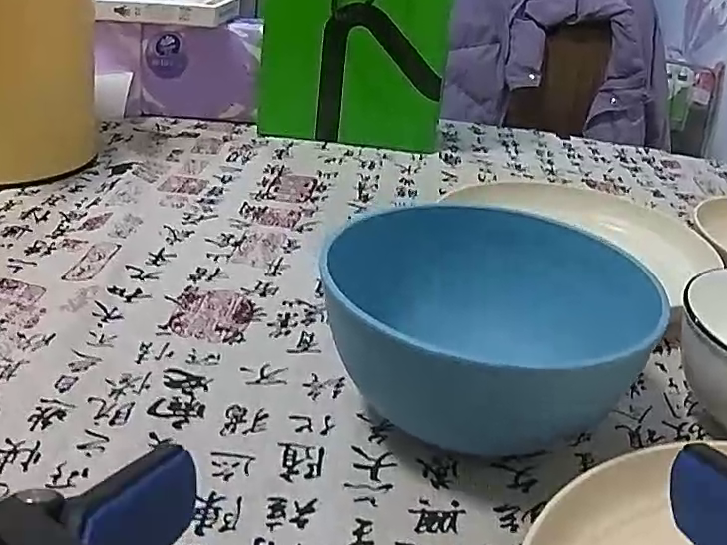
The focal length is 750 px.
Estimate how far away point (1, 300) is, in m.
0.372
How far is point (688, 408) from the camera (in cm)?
37.0
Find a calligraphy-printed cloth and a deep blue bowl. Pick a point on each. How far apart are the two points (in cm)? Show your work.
Calligraphy-printed cloth: at (9, 339), depth ≈ 34.6 cm
Deep blue bowl: at (491, 329), depth ≈ 37.6 cm
Offset in the image plane ≈ 25.2 cm
Depth offset = 37.6 - 34.6 = 3.0 cm
Straight-line distance = sqrt(offset in the image plane^2 + depth offset^2) = sqrt(25.2^2 + 3.0^2) = 25.4 cm
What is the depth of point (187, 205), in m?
0.530
